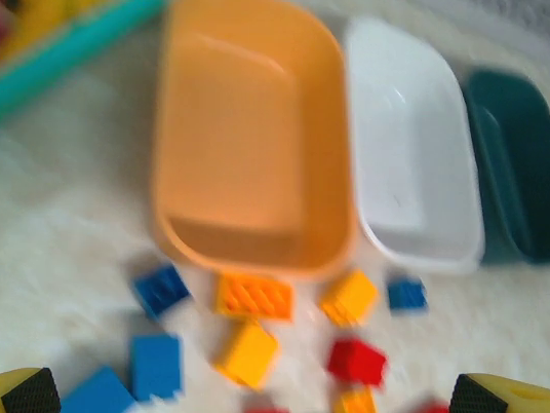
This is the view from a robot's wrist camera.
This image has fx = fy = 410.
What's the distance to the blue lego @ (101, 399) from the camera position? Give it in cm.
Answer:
24.8cm.
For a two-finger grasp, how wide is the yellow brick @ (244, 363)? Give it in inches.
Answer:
1.4in.
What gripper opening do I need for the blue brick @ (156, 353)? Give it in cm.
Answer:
3.4cm.
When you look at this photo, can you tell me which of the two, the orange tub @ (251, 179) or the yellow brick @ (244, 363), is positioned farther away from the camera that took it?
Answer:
The orange tub.
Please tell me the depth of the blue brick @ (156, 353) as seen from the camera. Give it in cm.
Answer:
27.2cm.
